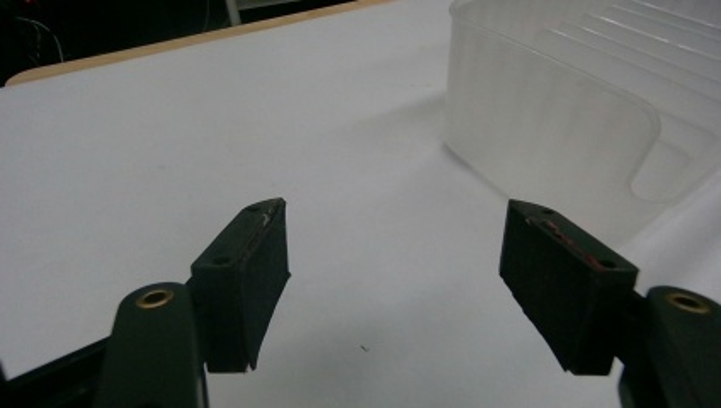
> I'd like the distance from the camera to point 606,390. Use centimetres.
About 15.7 cm.
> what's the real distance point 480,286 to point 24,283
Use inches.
About 9.5 in.
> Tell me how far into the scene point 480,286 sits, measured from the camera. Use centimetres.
About 19.2 cm.
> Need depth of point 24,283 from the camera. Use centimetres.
About 19.4 cm.
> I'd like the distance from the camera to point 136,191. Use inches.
About 9.4 in.
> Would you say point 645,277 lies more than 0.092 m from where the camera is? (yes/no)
Yes.
